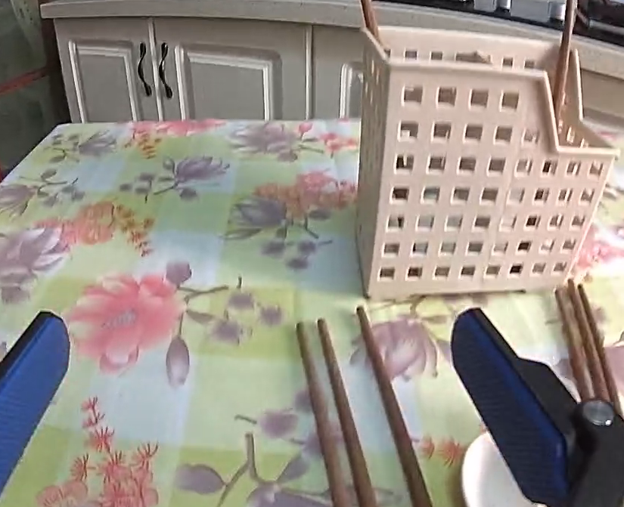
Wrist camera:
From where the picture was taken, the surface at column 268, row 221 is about thirty-five centimetres away.
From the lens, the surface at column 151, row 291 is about twenty-nine centimetres away.
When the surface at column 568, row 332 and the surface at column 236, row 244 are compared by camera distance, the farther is the surface at column 236, row 244.
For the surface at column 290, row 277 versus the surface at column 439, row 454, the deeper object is the surface at column 290, row 277.
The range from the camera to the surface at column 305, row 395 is twenty-three centimetres.
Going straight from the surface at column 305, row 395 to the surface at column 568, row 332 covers seventeen centimetres.
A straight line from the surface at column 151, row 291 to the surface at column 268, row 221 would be eleven centimetres long.
